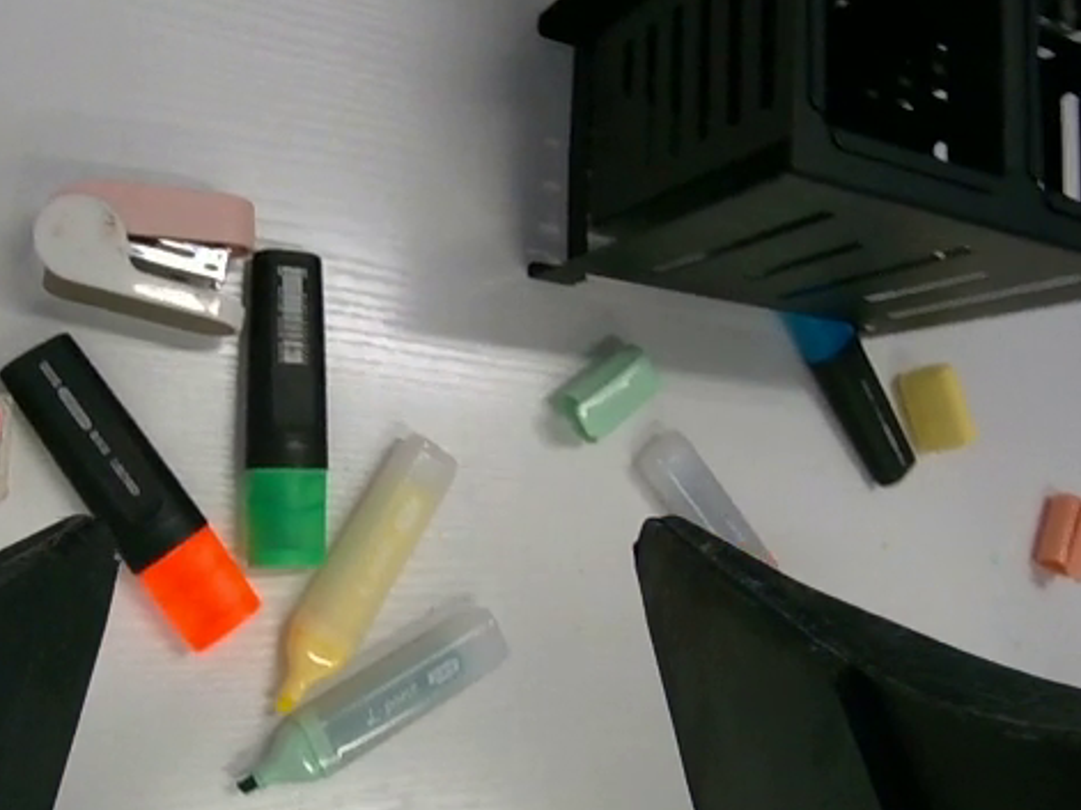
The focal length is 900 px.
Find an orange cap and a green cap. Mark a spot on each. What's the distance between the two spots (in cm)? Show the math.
Orange cap: pixel (196, 583), depth ≈ 27.4 cm
Green cap: pixel (281, 496), depth ≈ 28.6 cm
Difference across the image ≈ 3.6 cm
Depth difference = 28.6 - 27.4 = 1.2 cm
Total distance = sqrt(difference across the image^2 + depth difference^2) = sqrt(3.6^2 + 1.2^2) = 3.8 cm
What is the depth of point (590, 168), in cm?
33.7
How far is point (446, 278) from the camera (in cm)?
33.2
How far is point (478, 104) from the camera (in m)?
0.341
